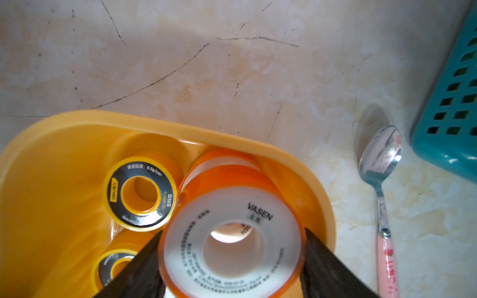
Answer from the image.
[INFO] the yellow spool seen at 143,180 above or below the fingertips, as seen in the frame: Above.
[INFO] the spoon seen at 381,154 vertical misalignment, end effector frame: Up 0.8 inches.
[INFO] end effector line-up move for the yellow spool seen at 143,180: Left 2.9 inches; up 0.1 inches.
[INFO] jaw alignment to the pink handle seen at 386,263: Right 5.7 inches; down 3.0 inches.
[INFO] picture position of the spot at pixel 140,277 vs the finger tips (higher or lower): Lower.
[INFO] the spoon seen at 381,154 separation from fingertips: 5.2 inches.
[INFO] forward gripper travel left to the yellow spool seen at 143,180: 1.8 inches.
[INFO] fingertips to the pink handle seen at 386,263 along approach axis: 1.3 inches.
